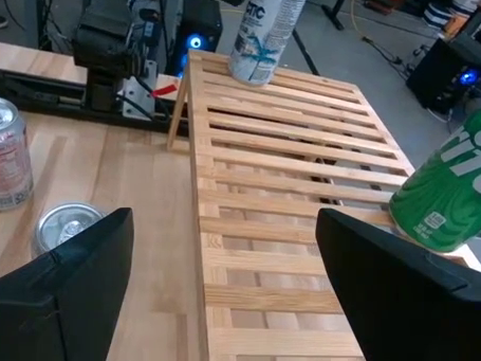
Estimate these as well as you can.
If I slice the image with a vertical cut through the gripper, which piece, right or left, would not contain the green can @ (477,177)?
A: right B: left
B: left

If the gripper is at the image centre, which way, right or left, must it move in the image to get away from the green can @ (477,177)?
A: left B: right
A: left

